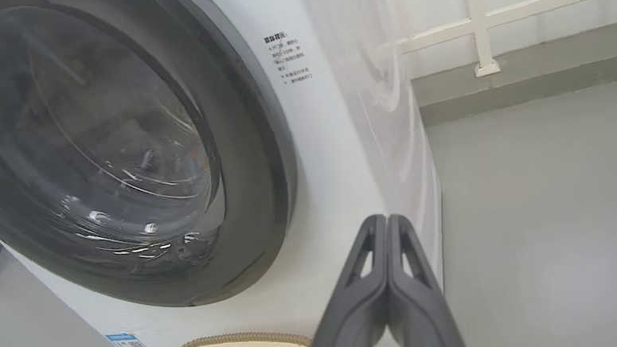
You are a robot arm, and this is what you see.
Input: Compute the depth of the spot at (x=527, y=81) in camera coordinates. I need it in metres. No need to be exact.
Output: 1.05
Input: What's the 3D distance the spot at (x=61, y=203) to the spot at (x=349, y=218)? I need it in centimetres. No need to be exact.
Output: 40
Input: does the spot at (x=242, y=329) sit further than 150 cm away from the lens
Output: no
